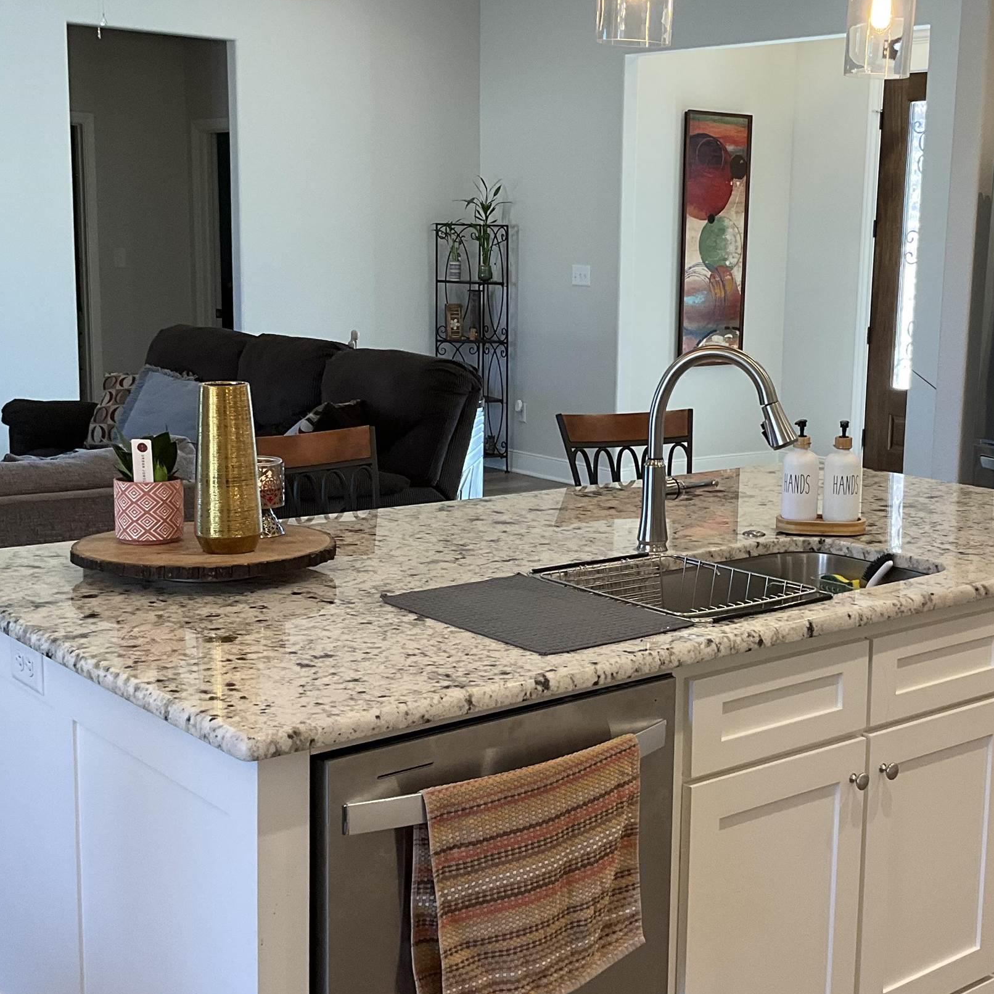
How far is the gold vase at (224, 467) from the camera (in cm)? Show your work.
Edges: (228, 382), (227, 553)
True span ≈ 29.4 cm
Span in the image = √((228 - 227)² + (553 - 382)²) = 171 px
Focal length ≈ 1590 px
Depth = focal length · true span / span in the image = 1590 · 29.4 / 171 = 273.4 cm
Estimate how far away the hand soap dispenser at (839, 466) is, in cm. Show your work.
Edges: (843, 420), (841, 523)
True span ≈ 21.7 cm
Span in the image = √((843 - 841)² + (523 - 420)²) = 103 px
Depth = focal length · true span / span in the image = 1590 · 21.7 / 103 = 335.0 cm
